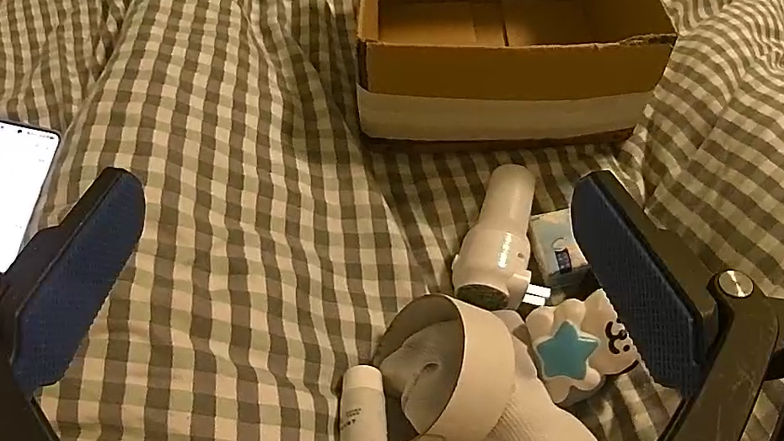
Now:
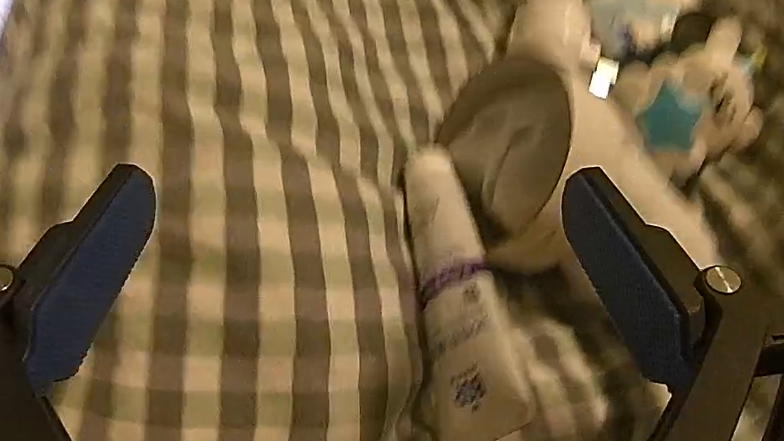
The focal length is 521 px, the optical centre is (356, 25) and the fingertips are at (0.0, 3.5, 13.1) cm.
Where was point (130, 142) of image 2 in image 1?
[126, 358]
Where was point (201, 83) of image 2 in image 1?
[181, 315]
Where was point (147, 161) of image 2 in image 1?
[137, 370]
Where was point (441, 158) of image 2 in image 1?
[370, 375]
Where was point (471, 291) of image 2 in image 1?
out of view
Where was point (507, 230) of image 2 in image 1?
[415, 431]
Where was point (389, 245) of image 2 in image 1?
[317, 438]
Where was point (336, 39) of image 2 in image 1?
[296, 272]
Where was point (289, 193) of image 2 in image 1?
[241, 401]
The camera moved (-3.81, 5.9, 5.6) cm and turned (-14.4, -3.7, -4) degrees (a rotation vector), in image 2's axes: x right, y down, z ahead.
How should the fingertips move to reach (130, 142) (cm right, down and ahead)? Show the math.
Same point in image 1: (126, 358)
Lens distortion: too large to triangulate
Depth by eye ≈ 13.9 cm
Right of the camera ≈ -6.6 cm
Down from the camera ≈ 3.4 cm
From the fingertips = (right, down, depth) - fingertips = (-6.6, 3.4, 13.9) - (0.0, 3.5, 13.1) = (-6.6, -0.1, 0.8) cm
Between the fingers? no
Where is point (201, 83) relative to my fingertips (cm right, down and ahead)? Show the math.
Same point in image 1: (181, 315)
Lens distortion: too large to triangulate
Depth by eye ≈ 16.1 cm
Right of the camera ≈ -5.0 cm
Down from the camera ≈ 1.9 cm
From the fingertips = (right, down, depth) - fingertips = (-5.0, 1.9, 16.1) - (0.0, 3.5, 13.1) = (-5.0, -1.6, 3.0) cm
Between the fingers? no
